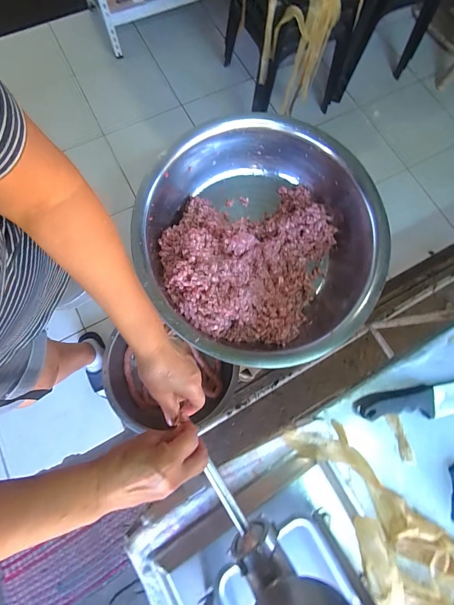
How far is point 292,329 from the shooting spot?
0.772m

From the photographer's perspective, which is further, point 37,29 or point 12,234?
point 37,29

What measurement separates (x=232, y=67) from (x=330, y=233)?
3.833 ft

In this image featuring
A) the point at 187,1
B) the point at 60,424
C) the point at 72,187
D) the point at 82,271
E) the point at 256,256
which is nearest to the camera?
the point at 72,187

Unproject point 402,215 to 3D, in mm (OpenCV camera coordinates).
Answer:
(806, -411, 1388)

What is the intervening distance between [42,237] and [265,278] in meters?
0.573

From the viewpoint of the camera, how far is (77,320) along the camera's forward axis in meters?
1.206

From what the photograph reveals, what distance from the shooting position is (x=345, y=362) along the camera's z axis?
1.346 meters

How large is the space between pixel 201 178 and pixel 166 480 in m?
0.698

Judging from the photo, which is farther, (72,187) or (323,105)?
(323,105)

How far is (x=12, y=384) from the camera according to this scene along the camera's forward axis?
58.3cm

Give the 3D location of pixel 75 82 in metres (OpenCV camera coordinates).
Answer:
(-0.770, -1.125, 1.443)

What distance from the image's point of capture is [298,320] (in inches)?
32.40

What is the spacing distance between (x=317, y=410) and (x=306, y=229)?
1.477 ft

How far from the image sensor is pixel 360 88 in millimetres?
1451

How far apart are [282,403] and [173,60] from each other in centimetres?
165.4

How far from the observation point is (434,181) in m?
1.385

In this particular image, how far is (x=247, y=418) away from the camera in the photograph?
1323 mm

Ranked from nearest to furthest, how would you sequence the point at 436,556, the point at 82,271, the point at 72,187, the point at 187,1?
the point at 72,187 < the point at 82,271 < the point at 436,556 < the point at 187,1

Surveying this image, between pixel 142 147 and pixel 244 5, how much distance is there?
0.718 m

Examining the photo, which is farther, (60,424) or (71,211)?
(60,424)

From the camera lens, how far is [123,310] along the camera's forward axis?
38.4cm

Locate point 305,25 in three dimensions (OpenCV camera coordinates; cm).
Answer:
(25.7, -91.1, 90.2)
